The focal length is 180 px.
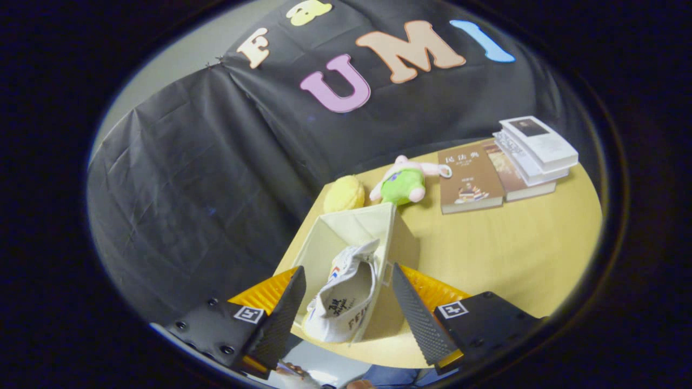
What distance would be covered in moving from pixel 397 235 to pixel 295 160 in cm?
91.7

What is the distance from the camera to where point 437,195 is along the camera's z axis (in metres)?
0.474

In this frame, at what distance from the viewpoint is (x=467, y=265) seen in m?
0.285

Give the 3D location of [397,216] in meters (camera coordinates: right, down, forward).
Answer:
(0.085, 0.032, 0.308)

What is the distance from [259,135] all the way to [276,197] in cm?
41.8

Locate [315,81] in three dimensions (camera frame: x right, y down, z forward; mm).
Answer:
(-165, -668, 669)

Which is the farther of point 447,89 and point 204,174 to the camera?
point 204,174

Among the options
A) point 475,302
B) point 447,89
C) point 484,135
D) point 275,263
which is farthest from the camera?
point 275,263

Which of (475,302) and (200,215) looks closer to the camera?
(475,302)

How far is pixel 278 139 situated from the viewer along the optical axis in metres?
0.943

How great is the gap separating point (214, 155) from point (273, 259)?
68.4 cm

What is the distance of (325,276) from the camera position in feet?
1.282

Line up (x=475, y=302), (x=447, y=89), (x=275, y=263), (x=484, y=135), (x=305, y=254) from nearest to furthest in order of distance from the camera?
1. (x=475, y=302)
2. (x=305, y=254)
3. (x=447, y=89)
4. (x=484, y=135)
5. (x=275, y=263)

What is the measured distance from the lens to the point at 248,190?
2.596 ft

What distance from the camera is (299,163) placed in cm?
104.4

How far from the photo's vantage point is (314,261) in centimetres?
37.6

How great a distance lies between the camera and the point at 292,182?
997 mm

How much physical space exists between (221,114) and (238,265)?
903mm

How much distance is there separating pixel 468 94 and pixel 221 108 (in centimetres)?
121.6

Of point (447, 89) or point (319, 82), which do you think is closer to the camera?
point (447, 89)

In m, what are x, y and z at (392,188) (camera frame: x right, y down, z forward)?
(0.115, -0.040, 0.473)

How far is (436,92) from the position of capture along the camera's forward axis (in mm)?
547

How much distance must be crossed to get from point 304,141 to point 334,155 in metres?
0.205
